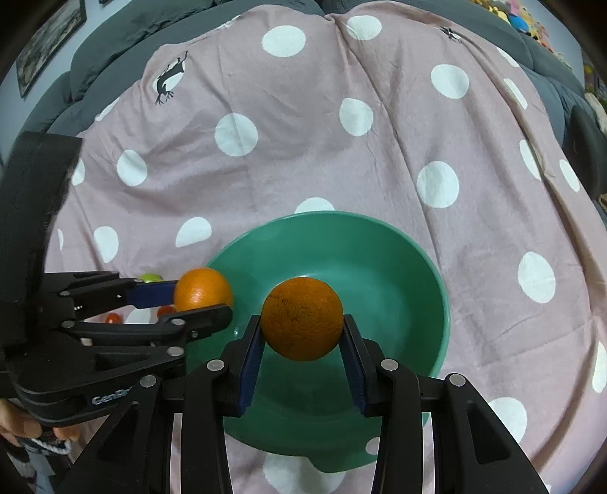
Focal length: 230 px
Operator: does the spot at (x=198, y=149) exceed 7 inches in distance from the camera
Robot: yes
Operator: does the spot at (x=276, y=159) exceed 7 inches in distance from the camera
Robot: yes
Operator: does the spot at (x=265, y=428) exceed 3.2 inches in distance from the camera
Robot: yes
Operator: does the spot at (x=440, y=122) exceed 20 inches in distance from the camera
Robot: no
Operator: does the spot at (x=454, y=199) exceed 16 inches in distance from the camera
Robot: no
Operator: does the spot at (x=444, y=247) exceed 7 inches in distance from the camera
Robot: yes
